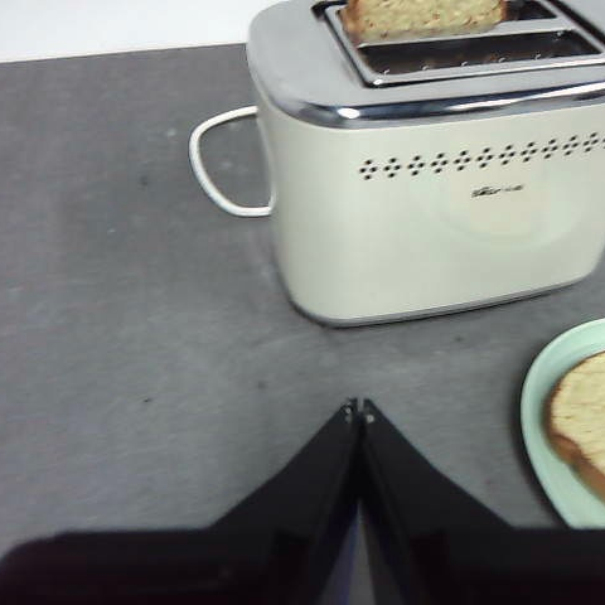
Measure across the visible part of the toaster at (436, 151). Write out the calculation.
Real size ≈ 18.0 cm
Endpoints: (436, 38), (436, 313)
Size in pixels = 313 − 38 = 275 px
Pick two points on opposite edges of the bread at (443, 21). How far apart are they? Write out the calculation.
Real size ≈ 9.9 cm
Endpoints: (343, 21), (499, 21)
Size in pixels = 499 − 343 = 156 px
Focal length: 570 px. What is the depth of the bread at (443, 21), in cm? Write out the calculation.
Depth = focal length × real size ÷ size in pixels = 570 × 9.9 ÷ 156 = 36.2 cm
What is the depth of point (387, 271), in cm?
37.3
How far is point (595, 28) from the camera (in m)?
0.357
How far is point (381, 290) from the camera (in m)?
0.387
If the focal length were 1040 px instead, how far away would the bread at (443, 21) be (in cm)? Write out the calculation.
Depth = focal length × real size ÷ size in pixels = 1040 × 9.9 ÷ 156 = 66.0 cm
